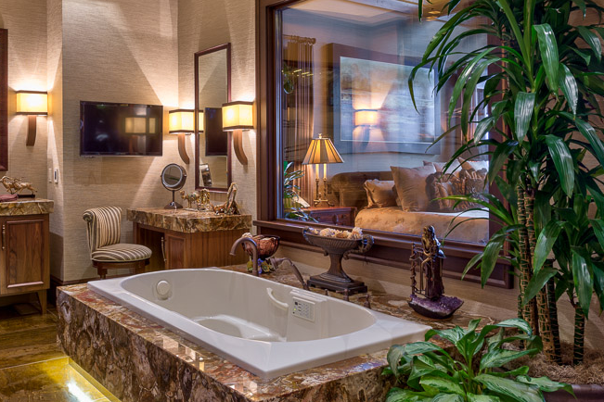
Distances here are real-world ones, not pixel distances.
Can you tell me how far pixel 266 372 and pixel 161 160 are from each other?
3634 millimetres

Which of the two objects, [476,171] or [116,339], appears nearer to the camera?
[116,339]

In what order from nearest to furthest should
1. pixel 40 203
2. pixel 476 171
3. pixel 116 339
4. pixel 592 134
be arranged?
pixel 592 134 → pixel 116 339 → pixel 476 171 → pixel 40 203

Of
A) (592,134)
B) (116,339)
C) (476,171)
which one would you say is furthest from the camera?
(476,171)

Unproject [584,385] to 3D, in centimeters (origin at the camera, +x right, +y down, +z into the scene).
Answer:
(96, 63, 217)

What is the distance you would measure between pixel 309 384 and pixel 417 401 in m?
0.36

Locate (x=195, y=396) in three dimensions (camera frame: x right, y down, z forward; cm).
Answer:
(-38, 69, 208)

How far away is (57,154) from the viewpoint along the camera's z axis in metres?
4.75

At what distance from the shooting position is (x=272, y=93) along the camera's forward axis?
4246 millimetres

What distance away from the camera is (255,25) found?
431 cm

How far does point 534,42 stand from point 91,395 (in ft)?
8.62

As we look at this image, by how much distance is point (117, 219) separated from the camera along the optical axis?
4750mm

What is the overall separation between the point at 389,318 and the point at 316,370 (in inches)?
26.0

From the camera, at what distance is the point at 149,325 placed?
2.58 metres

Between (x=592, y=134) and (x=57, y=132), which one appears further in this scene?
(x=57, y=132)

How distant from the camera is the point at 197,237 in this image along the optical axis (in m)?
4.19

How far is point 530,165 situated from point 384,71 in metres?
1.54

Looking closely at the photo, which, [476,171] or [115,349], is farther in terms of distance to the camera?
[476,171]

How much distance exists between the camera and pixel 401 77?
3.45 m

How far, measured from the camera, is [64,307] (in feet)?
10.4

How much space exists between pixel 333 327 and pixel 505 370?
81 centimetres

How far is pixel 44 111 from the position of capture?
188 inches

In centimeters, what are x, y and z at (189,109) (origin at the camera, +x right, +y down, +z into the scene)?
(-101, -82, 514)
